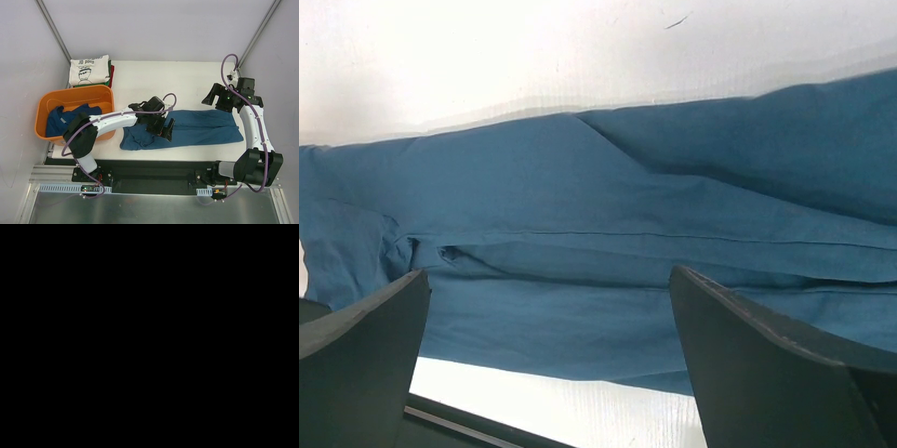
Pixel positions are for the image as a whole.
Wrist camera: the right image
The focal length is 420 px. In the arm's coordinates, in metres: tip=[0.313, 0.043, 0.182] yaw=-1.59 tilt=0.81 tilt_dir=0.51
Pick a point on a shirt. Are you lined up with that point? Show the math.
Shirt: pixel (637, 225)
Spot straight below the gripper: (656, 206)
Gap right in the picture ≈ -0.013 m
Gap up in the picture ≈ -0.015 m
Picture right, in the arm's axes = (cos(yaw), sin(yaw)) = (cos(-1.59), sin(-1.59)) = (-0.019, -1.000)
Picture up, in the arm's axes = (-sin(yaw), cos(yaw)) = (1.000, -0.019)
Move = gap right · picture right + gap up · picture up = -0.013 · (-0.019, -1.000) + (-0.015) · (1.000, -0.019) = (-0.015, 0.013) m
Goal = tip + move = (0.313, 0.043) + (-0.015, 0.013) = (0.298, 0.056) m
Distance to move = √((-0.015)² + 0.013²) = 0.01985 m
Lined up (within 0.02 m)? 0.01985 < 0.02, so yes
